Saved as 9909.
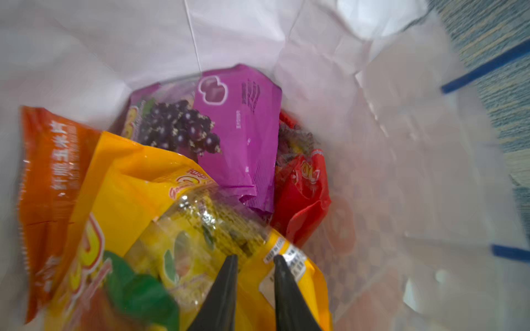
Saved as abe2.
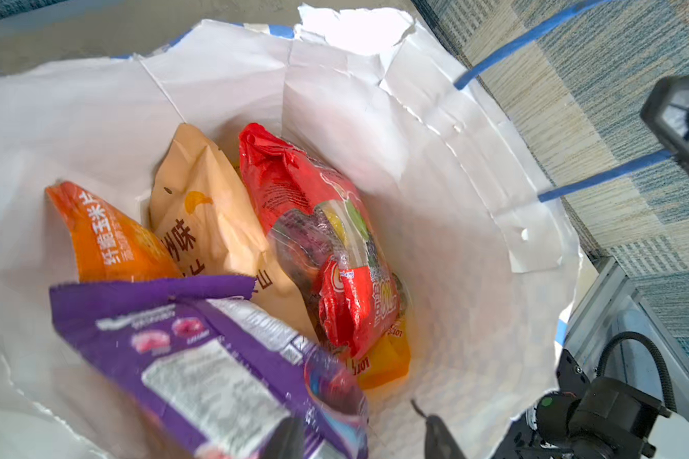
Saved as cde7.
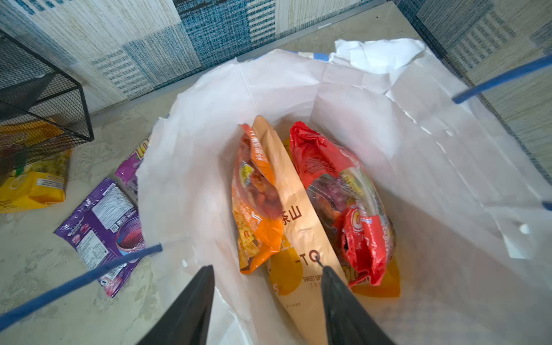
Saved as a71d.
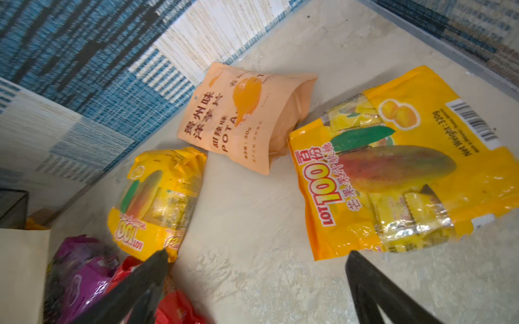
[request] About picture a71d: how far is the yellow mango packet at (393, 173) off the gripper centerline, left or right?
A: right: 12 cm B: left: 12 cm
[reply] A
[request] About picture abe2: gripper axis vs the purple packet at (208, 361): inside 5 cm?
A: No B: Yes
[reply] A
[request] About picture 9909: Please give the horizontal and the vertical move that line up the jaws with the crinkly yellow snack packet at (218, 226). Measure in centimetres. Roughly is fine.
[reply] Left: 2 cm, up: 2 cm
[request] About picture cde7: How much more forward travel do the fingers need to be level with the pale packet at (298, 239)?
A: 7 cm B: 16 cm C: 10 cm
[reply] C
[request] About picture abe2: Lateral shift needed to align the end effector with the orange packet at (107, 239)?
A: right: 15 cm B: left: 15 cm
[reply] B
